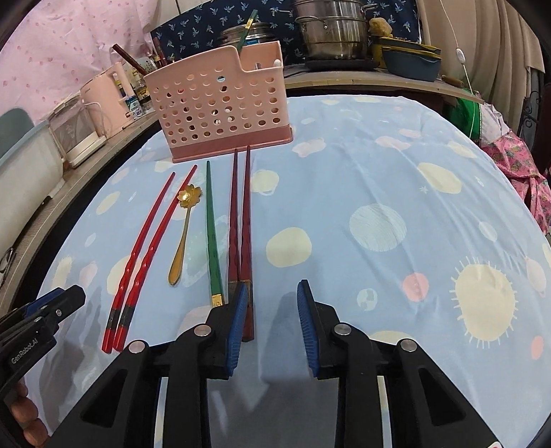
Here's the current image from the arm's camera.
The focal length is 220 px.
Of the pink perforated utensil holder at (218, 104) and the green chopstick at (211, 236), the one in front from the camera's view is the green chopstick.
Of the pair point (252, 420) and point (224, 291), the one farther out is point (224, 291).
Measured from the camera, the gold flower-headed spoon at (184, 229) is 19.8cm away.
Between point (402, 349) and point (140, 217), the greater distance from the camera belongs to point (140, 217).
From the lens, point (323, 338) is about 7.3cm away.
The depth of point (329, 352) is 6.6cm.
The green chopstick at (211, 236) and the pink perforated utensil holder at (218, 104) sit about 17.8cm from each other.
